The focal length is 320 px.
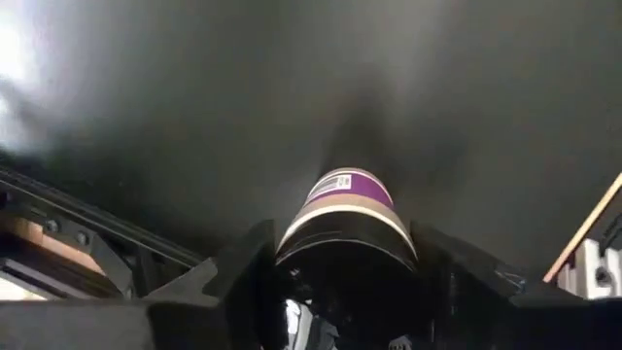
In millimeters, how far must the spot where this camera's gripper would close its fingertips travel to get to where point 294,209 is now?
93

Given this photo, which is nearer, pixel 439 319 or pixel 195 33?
pixel 439 319

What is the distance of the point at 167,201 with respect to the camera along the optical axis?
211 mm

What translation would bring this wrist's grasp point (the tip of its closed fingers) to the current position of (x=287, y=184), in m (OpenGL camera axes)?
(-0.027, 0.015, -0.087)

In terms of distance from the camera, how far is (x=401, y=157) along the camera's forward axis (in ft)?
0.601

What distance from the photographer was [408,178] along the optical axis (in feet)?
0.609

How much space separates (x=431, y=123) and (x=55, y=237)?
0.811 ft

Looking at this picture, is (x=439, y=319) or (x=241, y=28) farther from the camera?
(x=241, y=28)

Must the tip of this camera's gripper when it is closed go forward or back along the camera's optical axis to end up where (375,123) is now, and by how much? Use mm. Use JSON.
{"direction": "forward", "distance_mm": 71}

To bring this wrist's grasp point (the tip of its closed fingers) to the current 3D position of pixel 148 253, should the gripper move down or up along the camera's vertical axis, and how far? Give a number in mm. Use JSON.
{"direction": "down", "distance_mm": 30}

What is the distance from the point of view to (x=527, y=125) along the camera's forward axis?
0.170 m

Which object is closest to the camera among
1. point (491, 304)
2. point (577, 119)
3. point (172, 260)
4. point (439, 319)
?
point (491, 304)

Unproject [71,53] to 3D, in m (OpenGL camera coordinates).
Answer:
(-0.150, 0.077, -0.192)

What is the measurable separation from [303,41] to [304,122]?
0.045 metres

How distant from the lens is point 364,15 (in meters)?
0.166

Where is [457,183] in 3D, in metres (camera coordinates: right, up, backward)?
(0.084, -0.003, -0.183)

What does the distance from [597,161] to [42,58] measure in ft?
1.094

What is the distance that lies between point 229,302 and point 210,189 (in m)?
0.152

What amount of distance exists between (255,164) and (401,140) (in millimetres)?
89

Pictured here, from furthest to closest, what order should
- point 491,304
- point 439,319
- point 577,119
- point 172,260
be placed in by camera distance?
point 172,260, point 577,119, point 439,319, point 491,304

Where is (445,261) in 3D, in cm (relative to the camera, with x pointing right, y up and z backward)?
(3.3, -2.1, -7.9)

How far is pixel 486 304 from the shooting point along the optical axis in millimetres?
65

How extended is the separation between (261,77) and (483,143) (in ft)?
0.429

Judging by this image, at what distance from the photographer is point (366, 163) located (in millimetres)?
186

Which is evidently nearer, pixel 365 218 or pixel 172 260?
pixel 365 218

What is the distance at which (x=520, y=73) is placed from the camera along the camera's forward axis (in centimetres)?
16.4

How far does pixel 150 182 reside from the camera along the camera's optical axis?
0.684 ft
